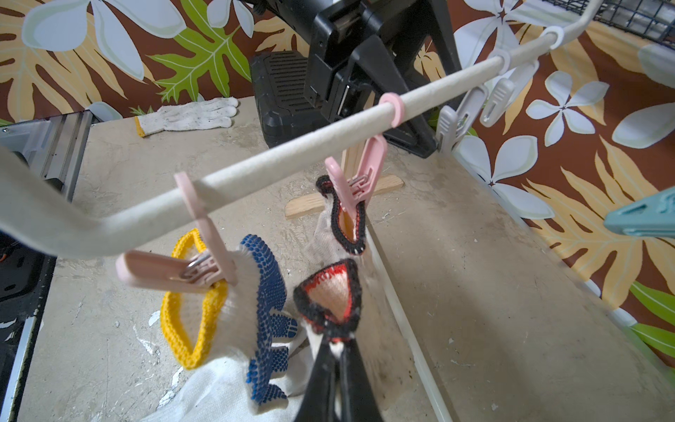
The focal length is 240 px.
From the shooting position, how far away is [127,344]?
0.937 feet

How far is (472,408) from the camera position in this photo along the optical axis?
0.269m

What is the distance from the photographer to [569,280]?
366 mm

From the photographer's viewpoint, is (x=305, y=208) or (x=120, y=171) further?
(x=120, y=171)

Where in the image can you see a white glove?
[328, 296]

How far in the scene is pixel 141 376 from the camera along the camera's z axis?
0.883 ft

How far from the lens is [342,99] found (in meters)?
0.167

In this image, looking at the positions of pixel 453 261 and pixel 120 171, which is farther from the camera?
pixel 120 171

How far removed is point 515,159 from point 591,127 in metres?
0.112

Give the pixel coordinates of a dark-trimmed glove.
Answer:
[346, 229]

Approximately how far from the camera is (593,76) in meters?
0.315

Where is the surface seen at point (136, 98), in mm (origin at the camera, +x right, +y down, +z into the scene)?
(-464, -242, 549)

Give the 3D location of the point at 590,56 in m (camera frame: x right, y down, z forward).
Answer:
(0.337, -0.190, 0.312)

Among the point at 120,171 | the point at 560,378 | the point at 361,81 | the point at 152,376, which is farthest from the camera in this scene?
the point at 120,171

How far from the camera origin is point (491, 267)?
370 mm

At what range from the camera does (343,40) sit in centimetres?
14.7

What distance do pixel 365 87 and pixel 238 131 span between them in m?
0.444

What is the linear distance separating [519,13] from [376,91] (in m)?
0.406

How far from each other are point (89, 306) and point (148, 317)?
0.080m

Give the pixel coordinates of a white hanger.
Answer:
(291, 145)
